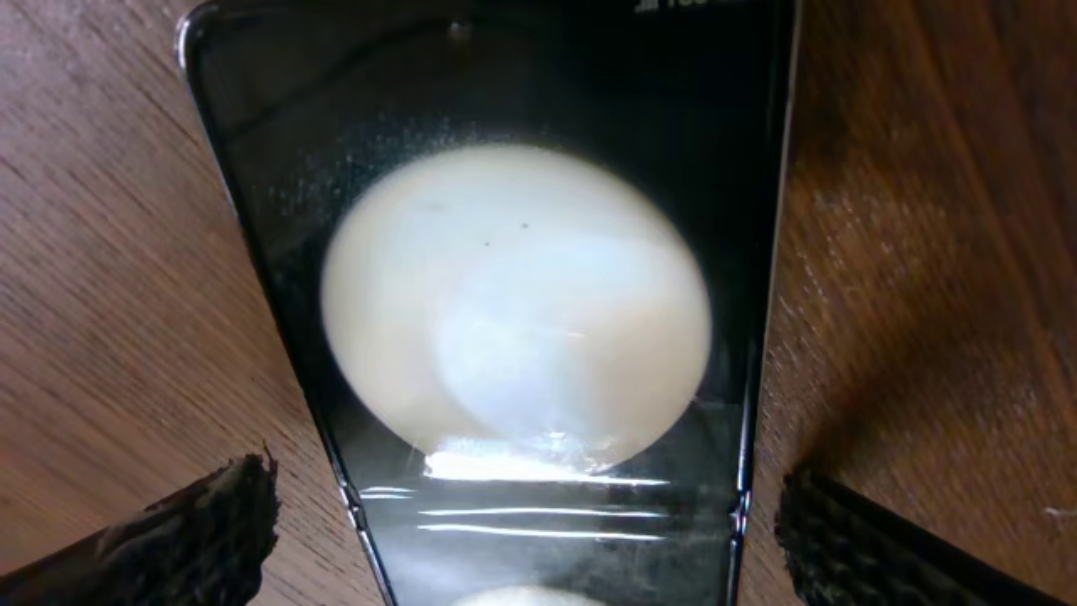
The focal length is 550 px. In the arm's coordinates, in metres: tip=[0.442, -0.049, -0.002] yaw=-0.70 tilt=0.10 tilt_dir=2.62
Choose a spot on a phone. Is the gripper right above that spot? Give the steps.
Phone: pixel (641, 85)
Where the gripper would land: (535, 489)
Offset right in the picture ≈ 0.013 m
Offset up in the picture ≈ 0.067 m
Picture right, in the arm's axes = (cos(yaw), sin(yaw)) = (cos(-0.70), sin(-0.70)) = (0.765, -0.644)
Picture up, in the arm's axes = (-sin(yaw), cos(yaw)) = (0.644, 0.765)
Move = offset right × picture right + offset up × picture up = 0.013 × (0.765, -0.644) + 0.067 × (0.644, 0.765) = (0.053, 0.043) m
Target = tip + move = (0.442, -0.049) + (0.053, 0.043) = (0.495, -0.006) m
Length of the move = √(0.053² + 0.043²) = 0.068 m
Lined up (within 0.02 m)? 0.068 ≥ 0.02, so no
